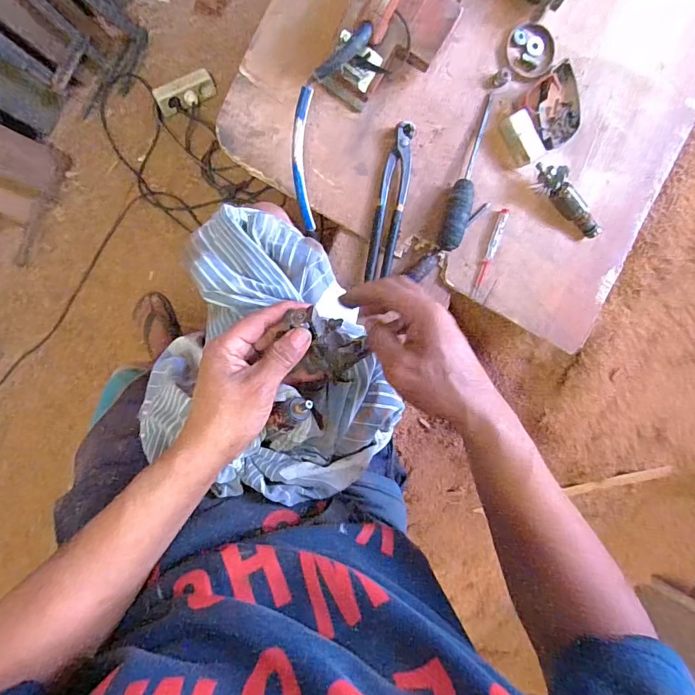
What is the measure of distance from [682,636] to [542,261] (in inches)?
31.16

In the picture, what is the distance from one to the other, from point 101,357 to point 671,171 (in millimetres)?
1371

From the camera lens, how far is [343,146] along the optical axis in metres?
0.58

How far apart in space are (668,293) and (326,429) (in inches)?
27.79

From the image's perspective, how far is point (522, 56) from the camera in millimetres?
606

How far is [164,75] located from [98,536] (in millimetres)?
1364

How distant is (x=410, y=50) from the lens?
0.52m

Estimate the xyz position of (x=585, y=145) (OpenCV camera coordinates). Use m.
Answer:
(0.361, -0.307, 0.643)

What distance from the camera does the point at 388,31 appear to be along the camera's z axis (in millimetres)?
514

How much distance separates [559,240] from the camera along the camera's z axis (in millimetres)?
658

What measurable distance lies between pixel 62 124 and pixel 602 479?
61.64 inches

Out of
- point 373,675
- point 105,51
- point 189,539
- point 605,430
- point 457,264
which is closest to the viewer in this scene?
point 373,675

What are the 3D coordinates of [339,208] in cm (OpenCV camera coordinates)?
(-1.1, -19.3, 58.9)

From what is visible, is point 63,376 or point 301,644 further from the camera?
point 63,376

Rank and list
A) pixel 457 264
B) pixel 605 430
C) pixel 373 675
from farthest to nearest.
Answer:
pixel 605 430 > pixel 457 264 > pixel 373 675

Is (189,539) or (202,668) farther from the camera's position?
(189,539)

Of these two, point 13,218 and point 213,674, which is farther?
point 13,218

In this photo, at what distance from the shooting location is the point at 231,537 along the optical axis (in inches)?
14.82

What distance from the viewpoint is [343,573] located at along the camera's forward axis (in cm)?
30.4

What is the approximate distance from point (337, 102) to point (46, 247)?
1007 mm

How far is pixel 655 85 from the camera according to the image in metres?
0.67

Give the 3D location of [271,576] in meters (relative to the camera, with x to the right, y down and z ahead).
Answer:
(-0.057, 0.172, 0.318)

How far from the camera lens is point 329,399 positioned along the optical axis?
428mm
